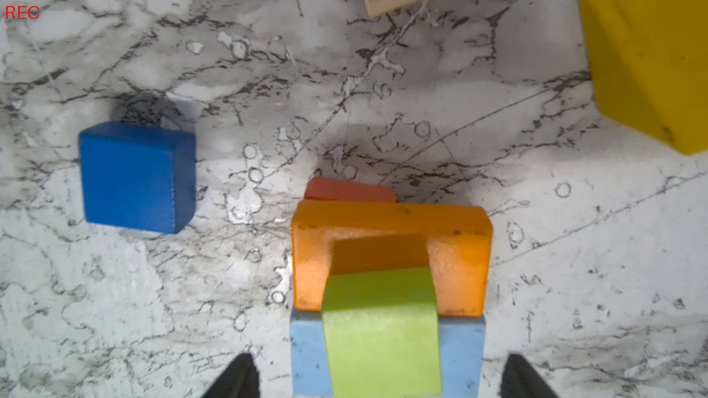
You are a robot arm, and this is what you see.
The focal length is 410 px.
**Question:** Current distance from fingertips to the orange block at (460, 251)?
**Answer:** 4.0 centimeters from the fingertips.

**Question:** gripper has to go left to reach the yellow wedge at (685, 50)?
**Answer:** No

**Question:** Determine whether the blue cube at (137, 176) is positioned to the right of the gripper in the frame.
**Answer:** No

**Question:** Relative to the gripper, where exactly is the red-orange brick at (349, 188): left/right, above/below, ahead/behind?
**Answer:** 1.0 centimeters left, 1.5 centimeters up and 5.5 centimeters forward to reach the red-orange brick at (349, 188).

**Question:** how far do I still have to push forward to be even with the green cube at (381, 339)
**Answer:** Approx. 1.3 centimeters.

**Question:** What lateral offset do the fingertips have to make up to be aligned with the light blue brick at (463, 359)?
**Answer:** For the light blue brick at (463, 359): 2.6 centimeters right.

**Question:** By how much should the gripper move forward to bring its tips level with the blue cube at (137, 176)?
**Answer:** 4.9 centimeters forward.

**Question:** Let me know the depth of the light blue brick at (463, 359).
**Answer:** It's about 12.7 centimeters away.

